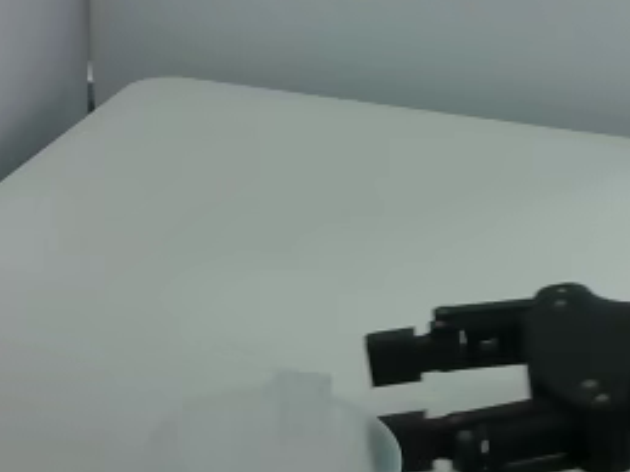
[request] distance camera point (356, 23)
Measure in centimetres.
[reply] 88.5 centimetres
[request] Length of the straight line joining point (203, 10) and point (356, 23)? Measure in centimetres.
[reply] 9.8 centimetres
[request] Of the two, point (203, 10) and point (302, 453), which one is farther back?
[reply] point (203, 10)
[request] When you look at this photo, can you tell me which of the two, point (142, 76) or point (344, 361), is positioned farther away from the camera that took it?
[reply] point (142, 76)
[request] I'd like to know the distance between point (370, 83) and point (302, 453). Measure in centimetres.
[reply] 40.1 centimetres
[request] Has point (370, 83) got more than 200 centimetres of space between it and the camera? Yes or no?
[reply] no
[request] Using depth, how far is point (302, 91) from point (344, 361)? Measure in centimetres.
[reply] 34.6 centimetres
